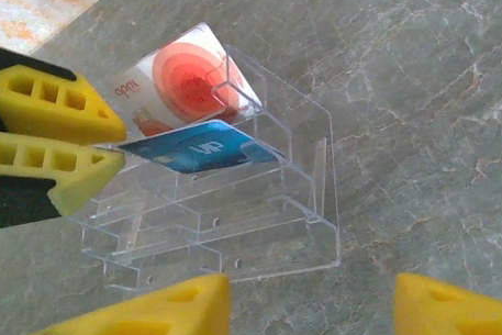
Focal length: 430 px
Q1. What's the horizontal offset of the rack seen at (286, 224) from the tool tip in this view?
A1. Left by 18mm.

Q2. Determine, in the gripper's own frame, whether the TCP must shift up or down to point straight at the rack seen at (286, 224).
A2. Down.

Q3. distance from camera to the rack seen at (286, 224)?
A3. 285mm.

